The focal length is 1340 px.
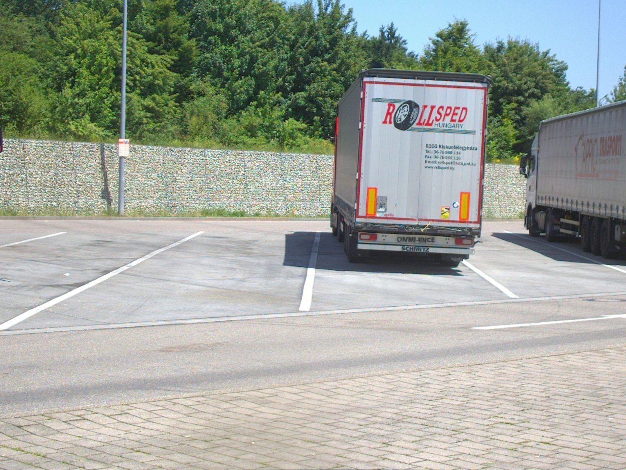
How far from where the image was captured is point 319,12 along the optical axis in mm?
59950

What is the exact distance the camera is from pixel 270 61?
5763 centimetres

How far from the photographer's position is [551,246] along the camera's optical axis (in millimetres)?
38529

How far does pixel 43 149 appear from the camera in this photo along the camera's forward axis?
46592 mm

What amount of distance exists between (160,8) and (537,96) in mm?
22877

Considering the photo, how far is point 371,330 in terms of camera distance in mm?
16123

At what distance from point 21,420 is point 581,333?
910 centimetres

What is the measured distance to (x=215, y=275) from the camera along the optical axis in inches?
957

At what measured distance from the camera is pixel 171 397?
10128mm

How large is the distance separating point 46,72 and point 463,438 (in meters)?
45.4

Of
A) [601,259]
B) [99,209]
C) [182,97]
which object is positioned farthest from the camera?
[182,97]

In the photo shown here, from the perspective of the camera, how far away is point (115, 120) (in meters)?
51.4

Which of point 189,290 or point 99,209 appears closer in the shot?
point 189,290

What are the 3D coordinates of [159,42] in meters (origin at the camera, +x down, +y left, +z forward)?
(-7.55, 6.05, 52.92)

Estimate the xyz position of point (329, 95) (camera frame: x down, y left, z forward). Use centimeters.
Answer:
(-614, -72, 5936)

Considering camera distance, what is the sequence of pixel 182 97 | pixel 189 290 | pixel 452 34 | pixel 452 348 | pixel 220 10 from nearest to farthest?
pixel 452 348, pixel 189 290, pixel 182 97, pixel 220 10, pixel 452 34

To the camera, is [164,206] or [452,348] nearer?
[452,348]

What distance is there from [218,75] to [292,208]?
686cm

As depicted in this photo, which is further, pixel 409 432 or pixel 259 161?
pixel 259 161

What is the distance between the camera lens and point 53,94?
50244mm

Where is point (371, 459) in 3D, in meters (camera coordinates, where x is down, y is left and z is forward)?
(1.24, -0.33, 7.44)

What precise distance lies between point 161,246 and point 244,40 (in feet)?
89.4

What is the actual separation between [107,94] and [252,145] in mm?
6948
